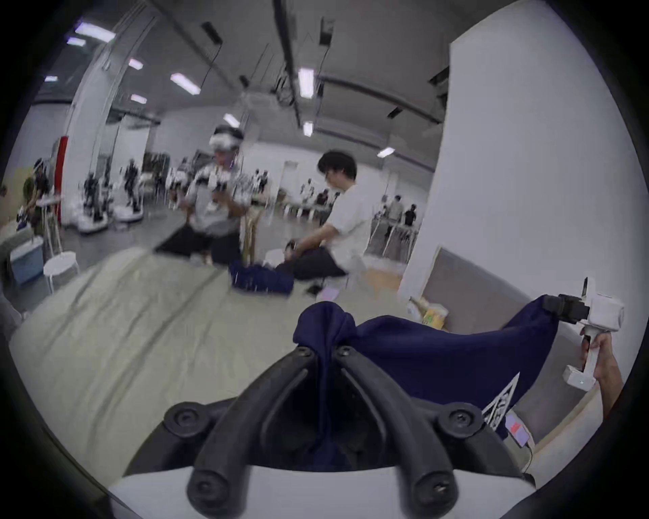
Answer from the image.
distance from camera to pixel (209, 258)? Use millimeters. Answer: 1154 mm
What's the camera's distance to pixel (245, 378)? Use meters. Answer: 0.419 m
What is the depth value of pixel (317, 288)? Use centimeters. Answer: 101.4 cm
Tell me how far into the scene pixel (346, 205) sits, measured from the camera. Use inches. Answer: 43.1 in
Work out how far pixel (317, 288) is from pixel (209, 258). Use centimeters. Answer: 76.8 cm
